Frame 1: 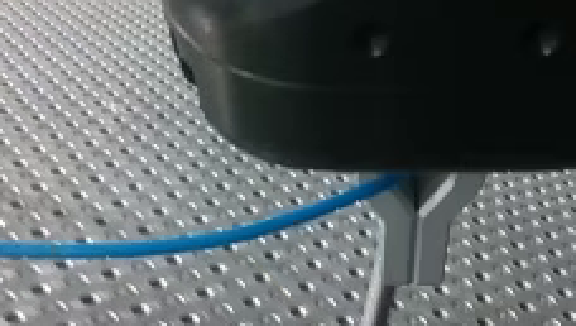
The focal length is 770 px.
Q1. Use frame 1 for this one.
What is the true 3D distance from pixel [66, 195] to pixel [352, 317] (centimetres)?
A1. Somewhere around 15.7 centimeters.

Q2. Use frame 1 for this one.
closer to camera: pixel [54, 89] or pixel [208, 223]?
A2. That would be pixel [208, 223].

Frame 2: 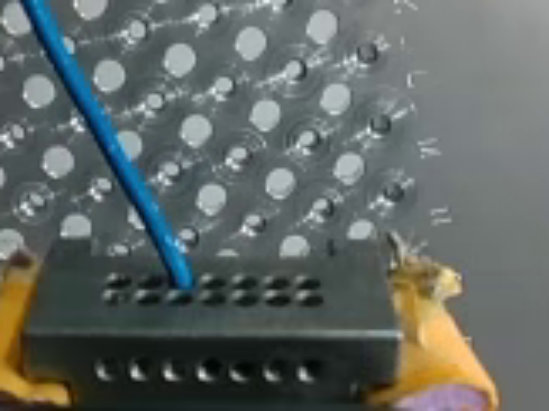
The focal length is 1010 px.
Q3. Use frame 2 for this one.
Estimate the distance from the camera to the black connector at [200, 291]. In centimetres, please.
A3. About 11.9 centimeters from the camera.

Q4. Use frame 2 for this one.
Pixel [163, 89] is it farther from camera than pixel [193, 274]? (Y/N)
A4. Y

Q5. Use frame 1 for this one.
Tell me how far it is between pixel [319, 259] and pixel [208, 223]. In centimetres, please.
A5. Just about 5.9 centimeters.

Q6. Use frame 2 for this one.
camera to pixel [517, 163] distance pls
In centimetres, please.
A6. Pixel [517, 163] sits about 28.9 centimeters away.

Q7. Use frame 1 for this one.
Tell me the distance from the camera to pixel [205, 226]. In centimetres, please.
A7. About 37.3 centimeters.

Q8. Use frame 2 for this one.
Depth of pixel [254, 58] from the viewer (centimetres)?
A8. 27.7 centimeters, roughly.

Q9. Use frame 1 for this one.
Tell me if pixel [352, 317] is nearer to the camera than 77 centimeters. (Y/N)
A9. Y

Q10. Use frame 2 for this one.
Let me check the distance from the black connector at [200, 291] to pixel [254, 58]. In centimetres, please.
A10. That's roughly 16.6 centimeters.

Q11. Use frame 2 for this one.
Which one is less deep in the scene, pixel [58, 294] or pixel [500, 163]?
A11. It looks like pixel [58, 294] is nearer.

